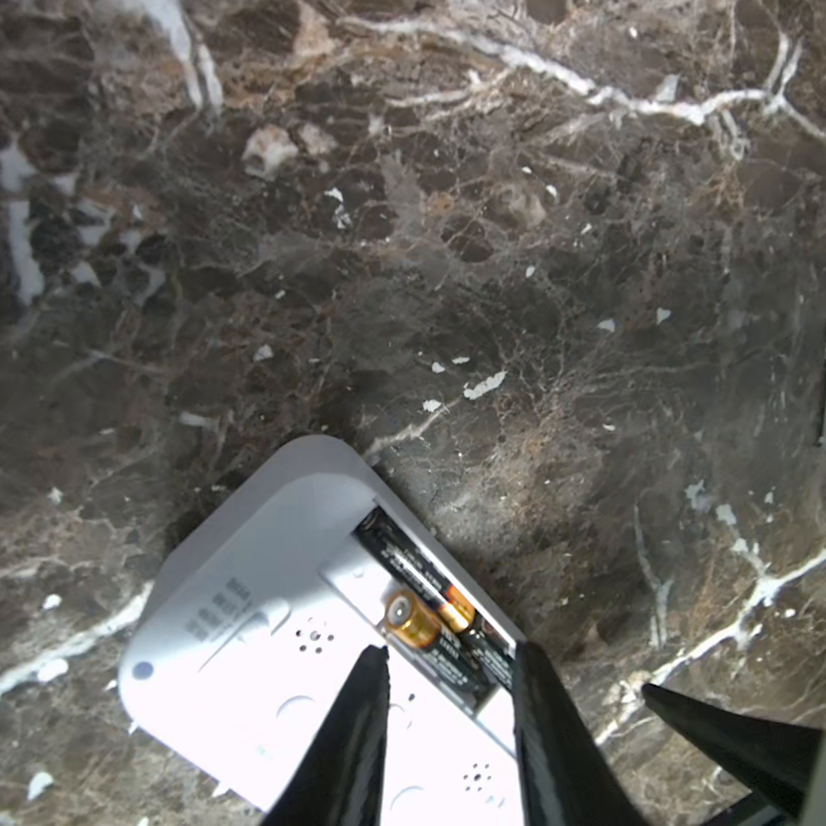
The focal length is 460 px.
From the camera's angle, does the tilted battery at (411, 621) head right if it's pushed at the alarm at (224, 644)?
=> No.
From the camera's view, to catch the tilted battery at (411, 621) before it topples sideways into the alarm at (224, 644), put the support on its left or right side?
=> Left.
